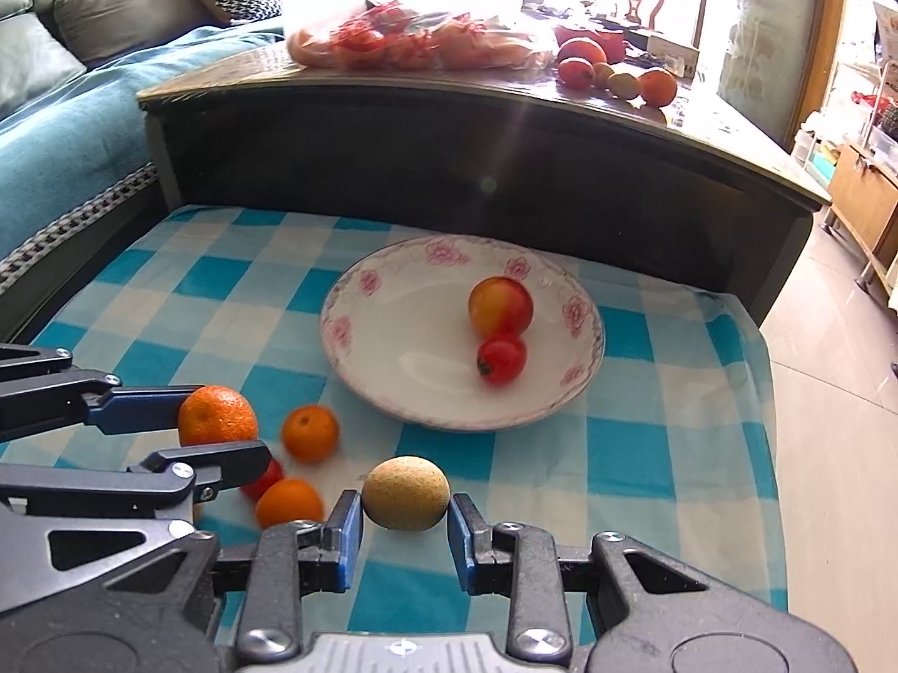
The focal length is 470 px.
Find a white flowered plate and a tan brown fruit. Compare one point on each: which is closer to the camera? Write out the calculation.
White flowered plate: pixel (398, 361), depth ≈ 28.8 cm
Tan brown fruit: pixel (405, 493), depth ≈ 13.2 cm
Depths: 13.2 < 28.8
Closer to the camera: tan brown fruit
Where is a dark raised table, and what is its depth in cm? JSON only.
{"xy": [460, 142], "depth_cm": 31.2}
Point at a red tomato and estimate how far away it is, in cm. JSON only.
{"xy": [501, 358], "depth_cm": 25.7}
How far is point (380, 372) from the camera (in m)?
0.28
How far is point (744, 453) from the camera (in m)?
0.22
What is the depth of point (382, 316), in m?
0.31
